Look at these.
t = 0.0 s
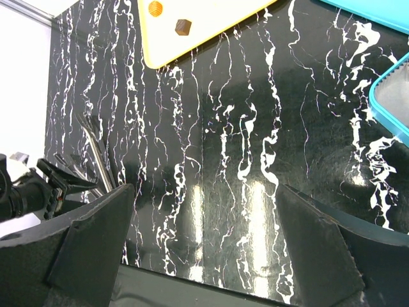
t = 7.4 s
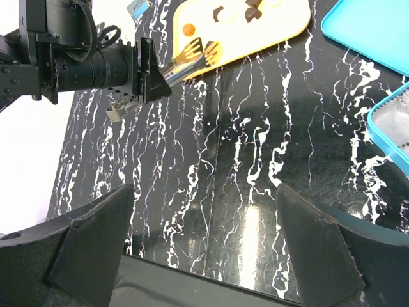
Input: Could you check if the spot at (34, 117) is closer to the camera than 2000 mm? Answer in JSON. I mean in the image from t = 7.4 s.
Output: {"result": true}
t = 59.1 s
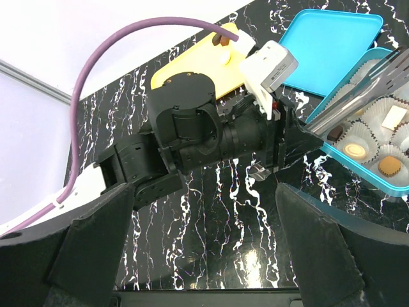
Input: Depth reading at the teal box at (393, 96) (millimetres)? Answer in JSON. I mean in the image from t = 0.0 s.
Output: {"result_mm": 289}
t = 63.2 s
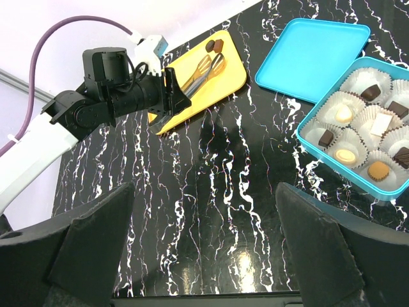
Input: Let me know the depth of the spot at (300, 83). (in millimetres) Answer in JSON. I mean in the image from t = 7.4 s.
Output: {"result_mm": 432}
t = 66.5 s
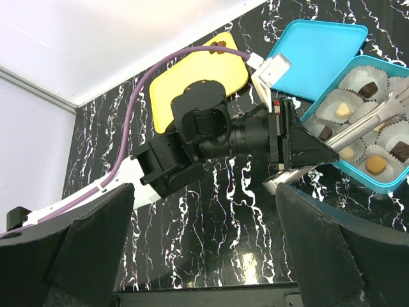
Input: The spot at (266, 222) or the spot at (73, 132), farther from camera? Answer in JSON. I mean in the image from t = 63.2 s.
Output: {"result": "spot at (266, 222)"}
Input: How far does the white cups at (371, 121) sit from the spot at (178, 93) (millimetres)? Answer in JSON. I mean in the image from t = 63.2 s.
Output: {"result_mm": 374}
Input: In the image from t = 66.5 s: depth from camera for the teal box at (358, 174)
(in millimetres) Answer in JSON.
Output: {"result_mm": 399}
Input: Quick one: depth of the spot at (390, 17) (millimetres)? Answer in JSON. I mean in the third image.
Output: {"result_mm": 476}
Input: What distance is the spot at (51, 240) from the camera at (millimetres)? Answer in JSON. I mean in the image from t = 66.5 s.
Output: {"result_mm": 71}
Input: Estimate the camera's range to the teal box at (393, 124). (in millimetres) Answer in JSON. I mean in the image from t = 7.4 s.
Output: {"result_mm": 342}
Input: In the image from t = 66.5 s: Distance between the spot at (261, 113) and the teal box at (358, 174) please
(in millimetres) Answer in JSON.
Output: {"result_mm": 192}
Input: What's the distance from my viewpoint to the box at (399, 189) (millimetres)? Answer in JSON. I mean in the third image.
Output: {"result_mm": 345}
